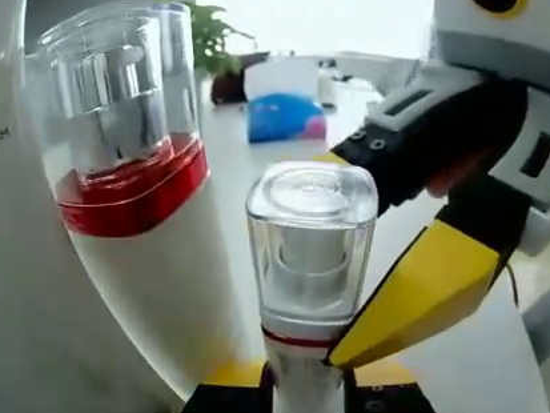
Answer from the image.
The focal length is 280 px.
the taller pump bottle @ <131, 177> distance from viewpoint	0.055 m
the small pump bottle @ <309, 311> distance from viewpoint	0.066 m
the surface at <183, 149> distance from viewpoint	0.068 m
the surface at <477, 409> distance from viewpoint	0.096 m
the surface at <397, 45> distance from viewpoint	1.691 m
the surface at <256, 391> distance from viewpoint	0.078 m
